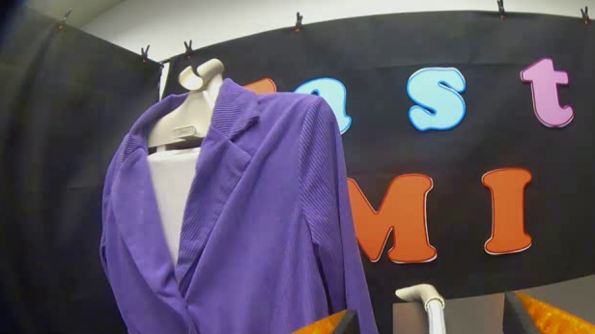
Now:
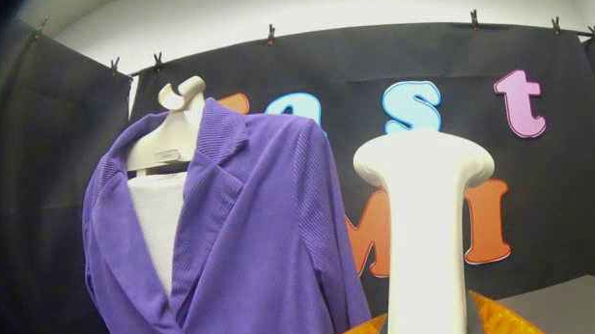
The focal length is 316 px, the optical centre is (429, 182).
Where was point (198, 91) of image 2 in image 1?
[217, 72]
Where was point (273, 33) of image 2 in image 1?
[301, 21]
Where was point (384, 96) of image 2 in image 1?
[409, 82]
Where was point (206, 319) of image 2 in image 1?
[207, 288]
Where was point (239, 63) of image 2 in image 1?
[267, 49]
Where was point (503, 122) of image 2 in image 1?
[529, 110]
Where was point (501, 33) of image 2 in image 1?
[528, 22]
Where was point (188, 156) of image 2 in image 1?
[203, 132]
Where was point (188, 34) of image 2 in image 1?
[217, 22]
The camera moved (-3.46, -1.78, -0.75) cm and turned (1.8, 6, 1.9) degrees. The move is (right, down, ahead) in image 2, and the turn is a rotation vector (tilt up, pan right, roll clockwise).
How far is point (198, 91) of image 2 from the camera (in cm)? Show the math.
Same point in image 1: (217, 72)
Lens distortion: too large to triangulate
Depth ≈ 35.2 cm
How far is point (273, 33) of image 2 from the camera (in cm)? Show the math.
Same point in image 1: (301, 21)
Lens distortion: too large to triangulate
Depth ≈ 105.0 cm
